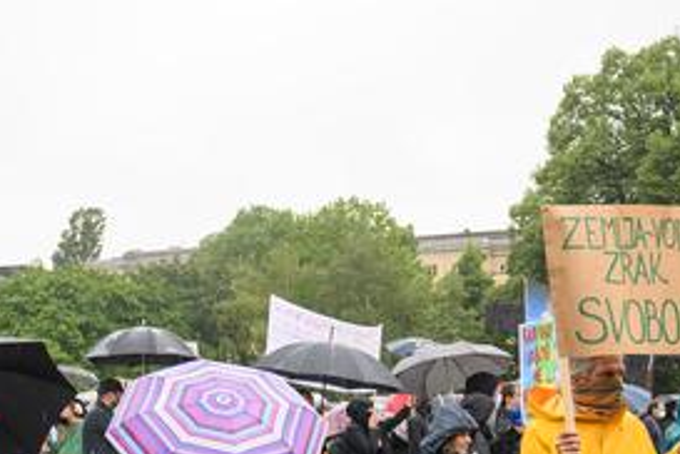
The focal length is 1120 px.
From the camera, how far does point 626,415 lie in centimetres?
521

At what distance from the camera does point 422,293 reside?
214ft

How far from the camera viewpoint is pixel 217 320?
72.8 m

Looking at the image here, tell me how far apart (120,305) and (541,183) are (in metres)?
35.5

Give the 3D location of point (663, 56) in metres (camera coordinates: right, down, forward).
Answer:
(12.68, -6.66, 47.40)

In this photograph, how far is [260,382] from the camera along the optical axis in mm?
5387

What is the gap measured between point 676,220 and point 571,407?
101 cm

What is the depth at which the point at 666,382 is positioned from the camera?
150 ft

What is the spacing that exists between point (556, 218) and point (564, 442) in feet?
3.15

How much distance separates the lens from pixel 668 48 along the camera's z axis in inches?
1870

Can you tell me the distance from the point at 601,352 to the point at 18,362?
268cm

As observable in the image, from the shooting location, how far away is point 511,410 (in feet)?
35.9

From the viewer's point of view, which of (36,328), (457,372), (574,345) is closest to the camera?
(574,345)

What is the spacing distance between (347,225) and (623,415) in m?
67.1

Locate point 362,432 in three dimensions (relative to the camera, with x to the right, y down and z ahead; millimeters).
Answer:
(243, 2289, 12417)

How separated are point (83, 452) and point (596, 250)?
285 inches

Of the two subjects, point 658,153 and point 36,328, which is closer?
point 658,153

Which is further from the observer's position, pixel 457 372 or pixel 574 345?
pixel 457 372

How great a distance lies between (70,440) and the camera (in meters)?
11.7

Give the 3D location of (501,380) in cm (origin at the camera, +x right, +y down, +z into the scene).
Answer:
(172, 167, 1231)

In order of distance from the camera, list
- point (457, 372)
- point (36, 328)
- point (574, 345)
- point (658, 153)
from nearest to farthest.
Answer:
point (574, 345) → point (457, 372) → point (658, 153) → point (36, 328)

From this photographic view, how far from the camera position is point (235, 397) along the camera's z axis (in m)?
5.19
